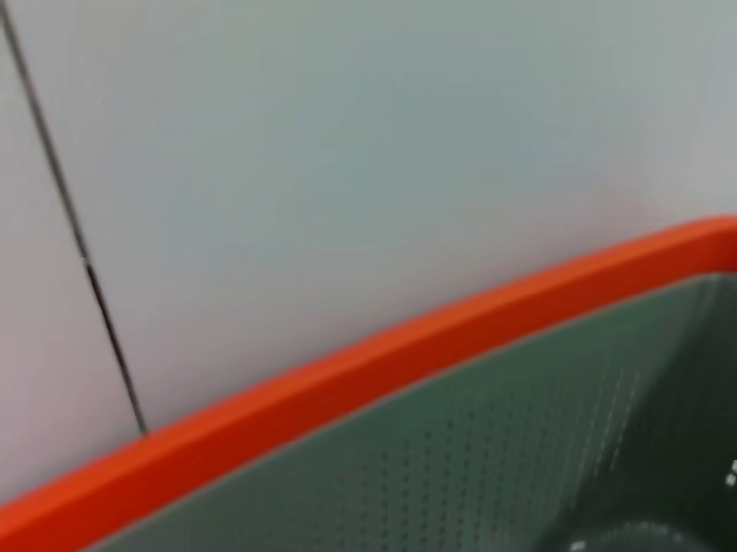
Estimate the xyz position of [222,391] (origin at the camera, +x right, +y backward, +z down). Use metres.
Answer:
(-0.050, -0.255, 0.041)

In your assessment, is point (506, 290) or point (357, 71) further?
point (506, 290)

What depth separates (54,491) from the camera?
197 mm

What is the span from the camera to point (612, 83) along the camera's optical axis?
9.86 inches

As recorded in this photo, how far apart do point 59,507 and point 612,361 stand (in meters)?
0.223

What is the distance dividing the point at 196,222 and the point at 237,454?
0.074 m

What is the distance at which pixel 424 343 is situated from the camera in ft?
0.784

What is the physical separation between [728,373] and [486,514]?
0.127m

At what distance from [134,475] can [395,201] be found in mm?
120

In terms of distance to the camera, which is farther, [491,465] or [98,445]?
[491,465]

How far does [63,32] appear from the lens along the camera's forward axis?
17.0 cm

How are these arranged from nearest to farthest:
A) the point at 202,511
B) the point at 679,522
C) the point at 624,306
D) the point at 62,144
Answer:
the point at 62,144 → the point at 202,511 → the point at 624,306 → the point at 679,522

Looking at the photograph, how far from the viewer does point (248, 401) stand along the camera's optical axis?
21.6cm

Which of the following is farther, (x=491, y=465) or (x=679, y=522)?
(x=679, y=522)

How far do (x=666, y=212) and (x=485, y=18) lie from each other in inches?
5.46

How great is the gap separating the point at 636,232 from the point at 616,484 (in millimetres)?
142

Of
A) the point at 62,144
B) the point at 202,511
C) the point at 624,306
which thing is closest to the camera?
the point at 62,144

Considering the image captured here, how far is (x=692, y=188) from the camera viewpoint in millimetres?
300

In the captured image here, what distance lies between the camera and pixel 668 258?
0.928 feet

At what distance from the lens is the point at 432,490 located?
0.968ft

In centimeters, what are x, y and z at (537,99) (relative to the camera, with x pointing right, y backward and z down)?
(6.1, -24.3, -6.2)

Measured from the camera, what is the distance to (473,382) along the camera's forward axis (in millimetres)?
266

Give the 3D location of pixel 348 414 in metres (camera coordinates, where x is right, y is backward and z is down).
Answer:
(-0.004, -0.239, 0.046)
